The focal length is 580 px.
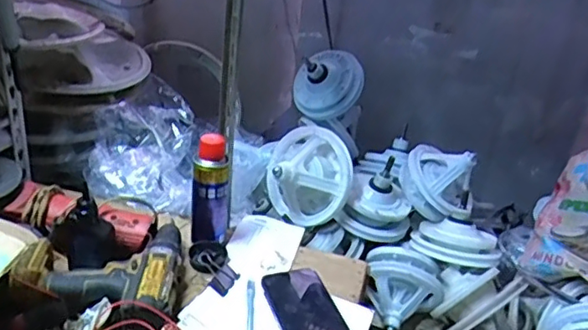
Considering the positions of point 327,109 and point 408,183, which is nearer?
point 408,183

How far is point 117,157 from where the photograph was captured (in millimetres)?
983

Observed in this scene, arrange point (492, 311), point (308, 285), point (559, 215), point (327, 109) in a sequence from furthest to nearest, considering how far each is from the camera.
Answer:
point (327, 109)
point (559, 215)
point (492, 311)
point (308, 285)

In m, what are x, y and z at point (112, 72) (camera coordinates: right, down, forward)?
(-0.362, -0.185, 1.158)

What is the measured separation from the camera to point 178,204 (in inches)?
38.27

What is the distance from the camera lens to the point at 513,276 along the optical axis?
95.7 cm

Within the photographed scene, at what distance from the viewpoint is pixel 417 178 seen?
98.5 centimetres

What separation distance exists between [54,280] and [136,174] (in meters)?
0.30

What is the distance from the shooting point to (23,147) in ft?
3.24

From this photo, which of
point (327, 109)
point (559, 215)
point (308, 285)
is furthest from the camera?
point (327, 109)

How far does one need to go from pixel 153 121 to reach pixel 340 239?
1.458ft

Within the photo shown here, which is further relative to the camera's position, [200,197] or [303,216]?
[303,216]

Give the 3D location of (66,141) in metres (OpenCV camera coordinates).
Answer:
(-0.427, -0.045, 1.088)

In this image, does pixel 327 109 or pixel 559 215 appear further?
pixel 327 109

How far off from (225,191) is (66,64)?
49.2 cm

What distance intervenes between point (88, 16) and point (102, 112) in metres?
0.23

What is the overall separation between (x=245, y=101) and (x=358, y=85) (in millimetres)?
361

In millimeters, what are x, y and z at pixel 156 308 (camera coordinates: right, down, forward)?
(-158, 165, 666)

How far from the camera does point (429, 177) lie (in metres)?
1.01

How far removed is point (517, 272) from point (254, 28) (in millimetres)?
709

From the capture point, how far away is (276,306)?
732mm

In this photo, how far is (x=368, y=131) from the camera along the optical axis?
116.4 cm

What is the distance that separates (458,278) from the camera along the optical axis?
0.92 m
